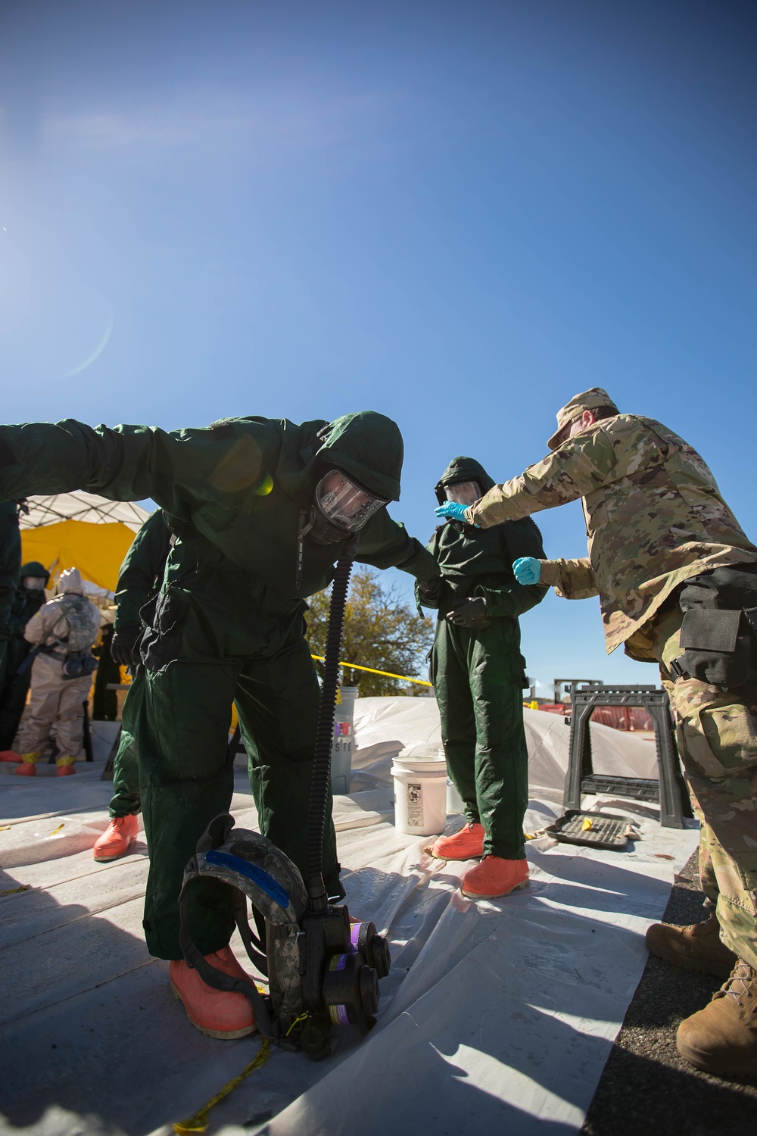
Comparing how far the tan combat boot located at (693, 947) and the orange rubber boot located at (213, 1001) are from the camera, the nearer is the orange rubber boot.
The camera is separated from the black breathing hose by 1.59 metres.
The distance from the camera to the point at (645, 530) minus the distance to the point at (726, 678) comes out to 0.34 metres.
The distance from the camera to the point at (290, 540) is 1.81 metres.
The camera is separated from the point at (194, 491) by 1.71 metres.
